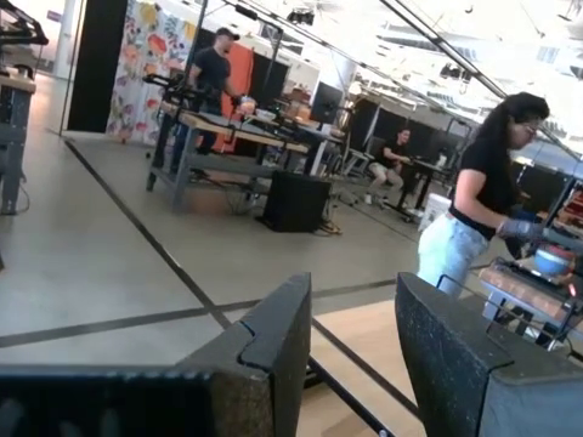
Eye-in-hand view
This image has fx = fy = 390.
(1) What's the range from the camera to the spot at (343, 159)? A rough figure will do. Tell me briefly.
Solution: Measured from the camera, the spot at (343, 159) is 5.65 metres away.
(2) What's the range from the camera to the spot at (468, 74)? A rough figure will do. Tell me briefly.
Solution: Measured from the camera, the spot at (468, 74) is 5.28 metres away.
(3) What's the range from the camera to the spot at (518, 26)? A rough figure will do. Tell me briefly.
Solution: Measured from the camera, the spot at (518, 26) is 4.75 metres away.
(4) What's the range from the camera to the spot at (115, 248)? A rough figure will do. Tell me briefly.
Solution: Measured from the camera, the spot at (115, 248) is 2.74 metres away.
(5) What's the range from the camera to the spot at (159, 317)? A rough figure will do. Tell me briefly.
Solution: Measured from the camera, the spot at (159, 317) is 2.13 metres away.
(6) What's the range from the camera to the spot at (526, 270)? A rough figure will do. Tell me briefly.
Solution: Measured from the camera, the spot at (526, 270) is 1.68 metres away.
